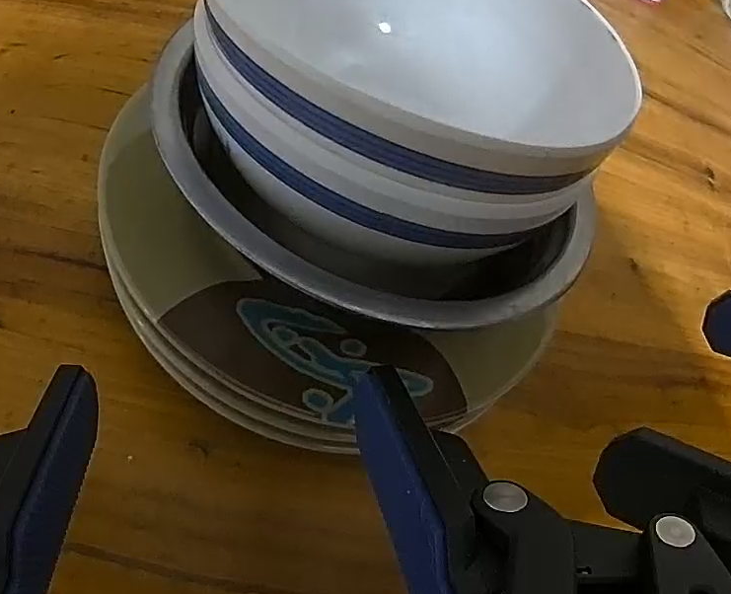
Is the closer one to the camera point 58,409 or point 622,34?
point 58,409

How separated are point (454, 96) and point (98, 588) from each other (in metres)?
0.169

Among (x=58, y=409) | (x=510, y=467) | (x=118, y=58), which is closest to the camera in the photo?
(x=58, y=409)

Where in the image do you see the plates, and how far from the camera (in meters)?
(186, 344), 0.137 meters

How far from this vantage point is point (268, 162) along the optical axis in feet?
0.383

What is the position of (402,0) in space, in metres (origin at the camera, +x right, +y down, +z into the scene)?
(0.015, -0.089, 0.170)

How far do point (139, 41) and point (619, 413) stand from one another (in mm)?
251

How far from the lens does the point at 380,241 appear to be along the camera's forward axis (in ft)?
0.410

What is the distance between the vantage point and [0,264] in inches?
6.42

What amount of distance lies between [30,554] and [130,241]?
93mm

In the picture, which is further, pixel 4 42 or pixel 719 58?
pixel 719 58

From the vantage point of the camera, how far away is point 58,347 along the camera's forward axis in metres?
0.158

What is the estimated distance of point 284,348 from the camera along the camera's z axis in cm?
14.9

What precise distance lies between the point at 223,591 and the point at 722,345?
0.527 feet

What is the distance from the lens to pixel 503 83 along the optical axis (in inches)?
6.66

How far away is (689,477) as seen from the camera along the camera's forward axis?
0.320ft

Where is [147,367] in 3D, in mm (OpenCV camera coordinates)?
(-62, 21, 166)

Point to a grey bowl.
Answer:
[423, 300]

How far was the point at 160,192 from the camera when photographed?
0.514ft
